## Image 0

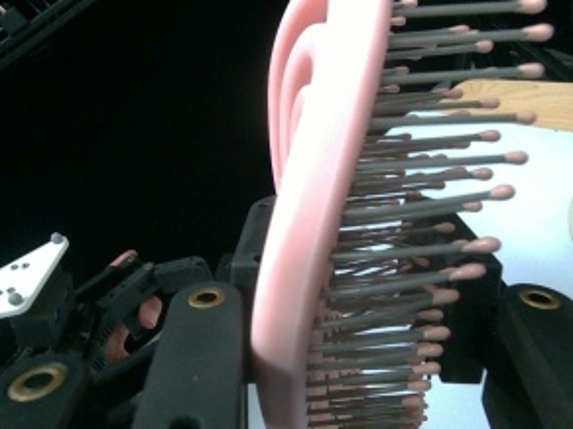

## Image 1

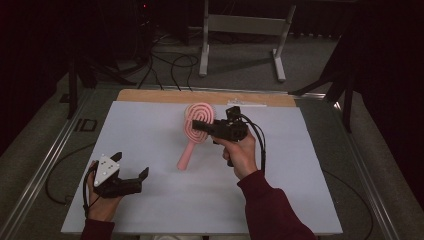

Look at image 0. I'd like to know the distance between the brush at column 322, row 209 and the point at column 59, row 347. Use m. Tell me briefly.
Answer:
Close to 0.278 m.
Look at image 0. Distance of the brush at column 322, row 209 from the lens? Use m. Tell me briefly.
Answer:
It's about 0.059 m away.
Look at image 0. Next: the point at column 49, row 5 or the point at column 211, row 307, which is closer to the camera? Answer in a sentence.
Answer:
The point at column 211, row 307 is closer to the camera.
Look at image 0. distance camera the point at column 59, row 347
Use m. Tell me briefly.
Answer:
I'd estimate 0.278 m.
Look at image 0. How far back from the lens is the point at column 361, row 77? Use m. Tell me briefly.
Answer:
Around 0.057 m.
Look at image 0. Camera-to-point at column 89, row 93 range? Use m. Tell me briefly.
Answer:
That's 0.974 m.
